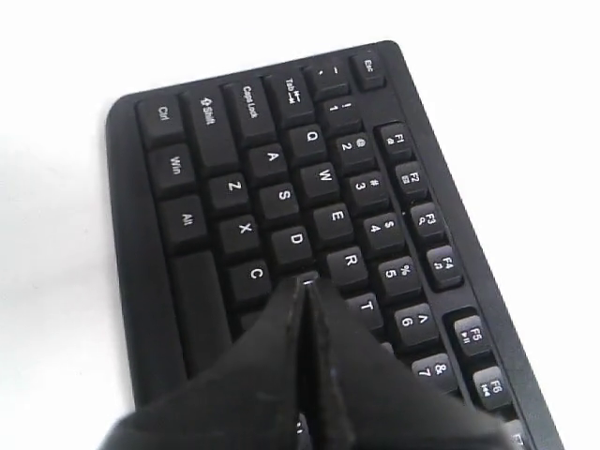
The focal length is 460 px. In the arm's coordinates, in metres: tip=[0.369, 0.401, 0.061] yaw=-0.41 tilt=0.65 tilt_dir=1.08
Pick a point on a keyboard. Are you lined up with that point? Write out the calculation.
Keyboard: pixel (303, 169)
Going straight down, the gripper lands at: (287, 339)
Offset right in the picture: about 0.004 m
Offset up in the picture: about 0.068 m
Picture right, in the arm's axes = (cos(yaw), sin(yaw)) = (cos(-0.41), sin(-0.41)) = (0.917, -0.399)
Picture up, in the arm's axes = (-sin(yaw), cos(yaw)) = (0.399, 0.917)
Move = offset right * picture right + offset up * picture up = 0.004 * (0.917, -0.399) + 0.068 * (0.399, 0.917) = (0.031, 0.061) m
New position = tip + move = (0.369, 0.401) + (0.031, 0.061) = (0.400, 0.462) m
Distance to move = sqrt(0.031^2 + 0.061^2) = 0.068 m
Lined up (within 0.02 m)? 0.068 >= 0.02, so no
